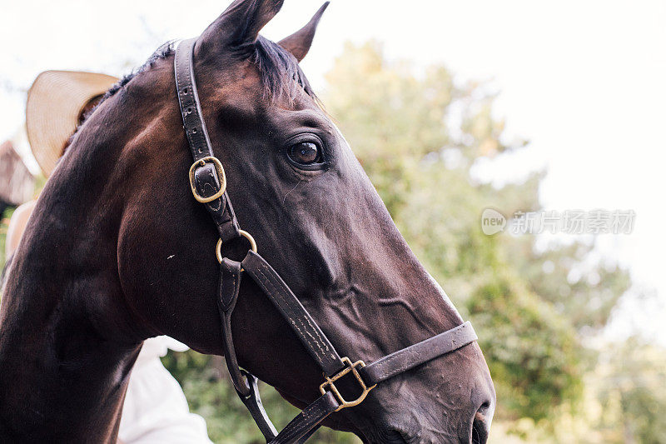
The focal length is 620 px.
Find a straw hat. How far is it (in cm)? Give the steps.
Location: (58, 110)
Opposite edges: (34, 155), (81, 72)
Span in the image = √((81 − 34)² + (155 − 72)²) = 95 px
Physical span ≈ 16.1 cm
Depth = focal length × physical span / span in the image = 620 × 16.1 / 95 = 105.1 cm
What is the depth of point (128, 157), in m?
0.693
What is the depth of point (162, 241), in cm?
66.0
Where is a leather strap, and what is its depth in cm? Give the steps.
Location: (201, 142)
Opposite edges: (178, 45), (226, 240)
Span in the image = √((226 − 178)² + (240 − 45)²) = 201 px
Physical span ≈ 21.8 cm
Depth = focal length × physical span / span in the image = 620 × 21.8 / 201 = 67.2 cm
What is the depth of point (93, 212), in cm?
70.6
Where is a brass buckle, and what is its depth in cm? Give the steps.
Location: (341, 374)
Opposite edges: (335, 411), (363, 361)
Span in the image = √((363 − 335)² + (411 − 361)²) = 57 px
Physical span ≈ 5.7 cm
Depth = focal length × physical span / span in the image = 620 × 5.7 / 57 = 62.0 cm
